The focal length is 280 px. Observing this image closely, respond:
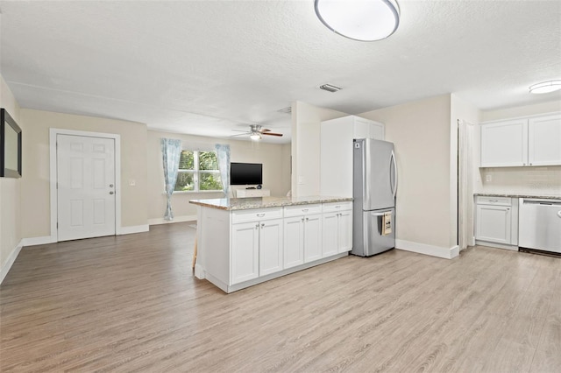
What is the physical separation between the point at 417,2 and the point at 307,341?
253 centimetres

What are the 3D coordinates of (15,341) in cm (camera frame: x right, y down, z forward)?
(-191, 112, 200)

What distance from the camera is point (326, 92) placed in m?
3.92

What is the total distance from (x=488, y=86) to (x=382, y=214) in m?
2.23

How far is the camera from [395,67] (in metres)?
3.10

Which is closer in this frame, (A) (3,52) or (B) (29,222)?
(A) (3,52)

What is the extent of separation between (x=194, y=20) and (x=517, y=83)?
4.02 m

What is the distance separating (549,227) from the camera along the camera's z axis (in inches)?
162

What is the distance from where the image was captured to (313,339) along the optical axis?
6.66 ft

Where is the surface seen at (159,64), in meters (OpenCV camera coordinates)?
(-1.31, -1.32, 3.00)

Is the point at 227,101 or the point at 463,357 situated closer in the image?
the point at 463,357

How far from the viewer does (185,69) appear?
10.3 ft

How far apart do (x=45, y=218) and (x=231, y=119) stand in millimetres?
3871

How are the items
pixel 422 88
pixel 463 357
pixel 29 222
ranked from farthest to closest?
1. pixel 29 222
2. pixel 422 88
3. pixel 463 357

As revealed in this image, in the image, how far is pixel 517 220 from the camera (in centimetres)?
441

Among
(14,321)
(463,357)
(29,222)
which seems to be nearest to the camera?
(463,357)

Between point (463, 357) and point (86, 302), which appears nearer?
point (463, 357)

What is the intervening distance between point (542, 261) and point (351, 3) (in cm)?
444

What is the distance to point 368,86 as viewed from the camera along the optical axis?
3705mm

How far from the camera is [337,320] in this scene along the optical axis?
2.29m

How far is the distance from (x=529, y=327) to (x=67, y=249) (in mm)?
6033

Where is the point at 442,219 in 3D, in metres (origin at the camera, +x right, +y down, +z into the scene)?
(2.40, 0.49, 4.12)

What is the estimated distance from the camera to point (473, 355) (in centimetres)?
185
